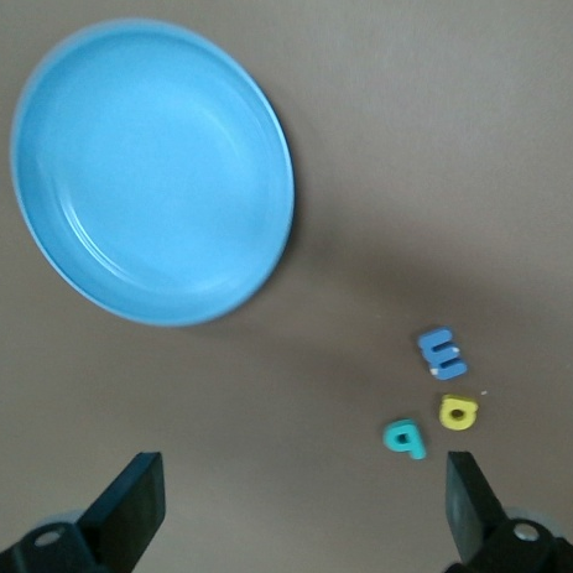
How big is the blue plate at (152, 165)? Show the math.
True size ≈ 19.9 cm
Edge pixels: (82, 31), (223, 313)
Apparent size = √((223 − 82)² + (313 − 31)²) = 315 px
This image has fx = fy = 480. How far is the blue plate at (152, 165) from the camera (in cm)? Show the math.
Depth = focal length × true size ÷ apparent size = 480 × 19.9 ÷ 315 = 30.3 cm
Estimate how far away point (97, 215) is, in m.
0.347
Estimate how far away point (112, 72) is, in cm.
31.6
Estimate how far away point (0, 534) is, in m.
0.448
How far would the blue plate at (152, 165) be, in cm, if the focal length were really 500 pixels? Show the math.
Depth = focal length × true size ÷ apparent size = 500 × 19.9 ÷ 315 = 31.6 cm
